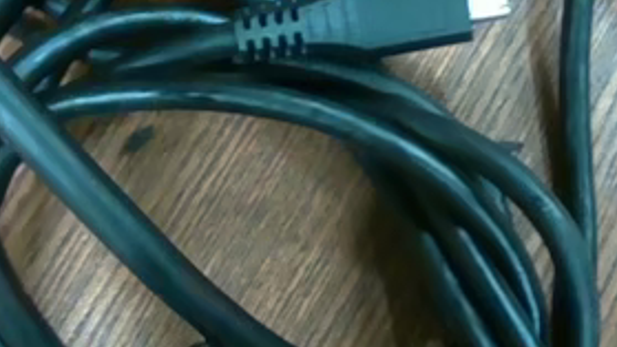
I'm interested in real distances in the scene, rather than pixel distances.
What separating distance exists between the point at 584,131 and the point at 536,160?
0.010 metres

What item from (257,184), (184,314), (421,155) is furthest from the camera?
(257,184)

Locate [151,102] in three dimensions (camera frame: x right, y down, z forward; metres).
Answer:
(-0.024, -0.011, 0.113)

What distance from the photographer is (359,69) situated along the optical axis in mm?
117

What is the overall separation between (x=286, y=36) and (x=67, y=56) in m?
0.034

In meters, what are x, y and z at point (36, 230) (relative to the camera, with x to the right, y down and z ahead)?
(-0.049, 0.010, 0.135)

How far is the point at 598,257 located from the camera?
0.421ft

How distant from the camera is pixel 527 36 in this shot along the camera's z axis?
134mm

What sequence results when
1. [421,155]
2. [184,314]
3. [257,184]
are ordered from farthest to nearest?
[257,184], [421,155], [184,314]

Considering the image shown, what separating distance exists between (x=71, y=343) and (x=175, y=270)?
5.4cm

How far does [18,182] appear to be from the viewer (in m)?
0.137

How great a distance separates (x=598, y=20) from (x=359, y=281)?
0.223ft

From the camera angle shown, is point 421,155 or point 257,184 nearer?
point 421,155

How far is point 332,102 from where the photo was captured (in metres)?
0.110

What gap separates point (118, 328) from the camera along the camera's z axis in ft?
0.434

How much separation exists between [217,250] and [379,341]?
0.109 ft

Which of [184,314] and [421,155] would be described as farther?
[421,155]

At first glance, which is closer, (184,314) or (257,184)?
(184,314)

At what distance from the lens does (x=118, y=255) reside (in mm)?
87

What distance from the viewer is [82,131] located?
0.137 m

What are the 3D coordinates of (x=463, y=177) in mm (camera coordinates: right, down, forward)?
(25, 1, 112)

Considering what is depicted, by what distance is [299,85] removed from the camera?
11.9cm

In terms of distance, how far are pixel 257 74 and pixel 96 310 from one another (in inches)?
2.03
